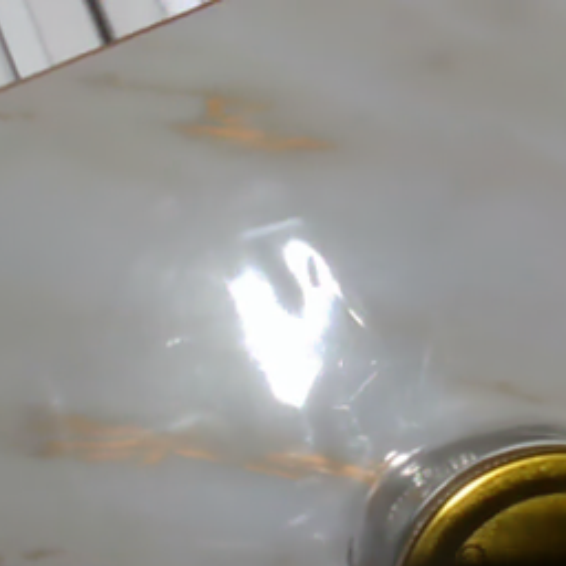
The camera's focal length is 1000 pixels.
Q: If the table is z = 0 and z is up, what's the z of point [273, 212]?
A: approximately 0 mm
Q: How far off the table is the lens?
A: approximately 283 mm
